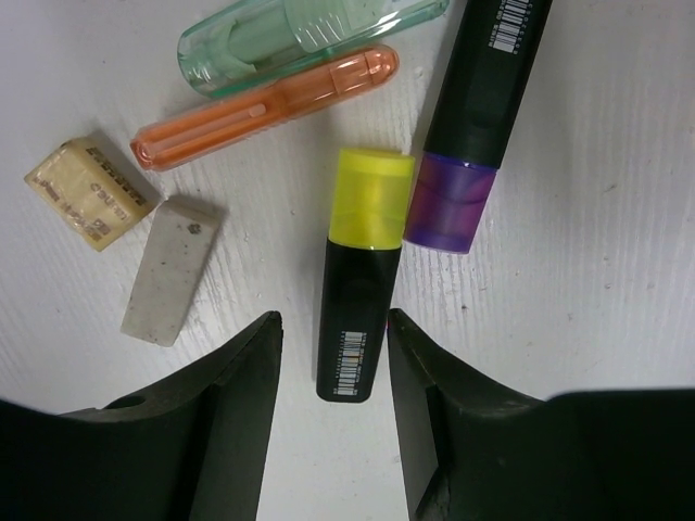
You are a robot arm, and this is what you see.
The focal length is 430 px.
Operator: If this photo were flipped horizontally, which side of the yellowish eraser would the yellow cap near <375, 178> appear on, left or right?
Robot: left
Operator: If a robot asked for the item further left, in the camera's view, chose wrongly, which did it take, the yellow cap near <375, 178> or the yellowish eraser?
Robot: the yellow cap
